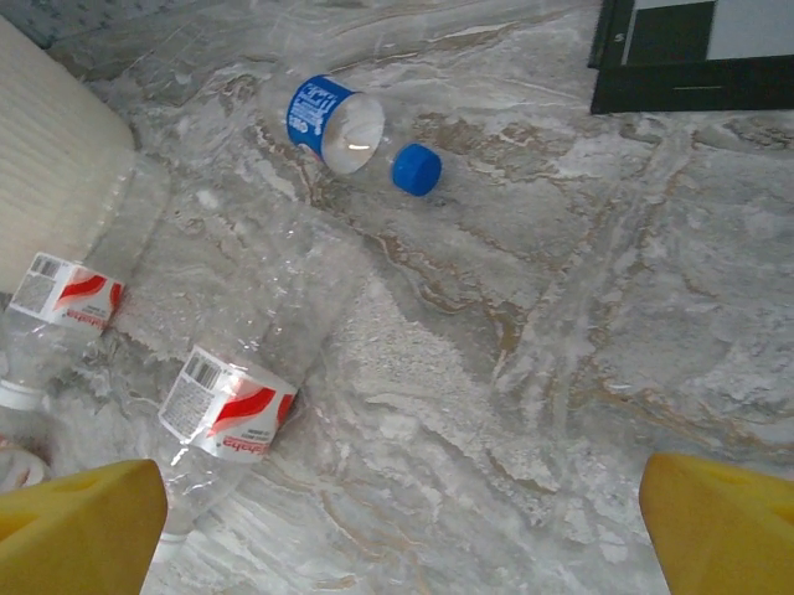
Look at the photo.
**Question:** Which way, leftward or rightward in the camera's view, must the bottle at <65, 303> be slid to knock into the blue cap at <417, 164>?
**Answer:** rightward

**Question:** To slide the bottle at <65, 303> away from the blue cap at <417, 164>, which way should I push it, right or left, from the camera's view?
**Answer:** left

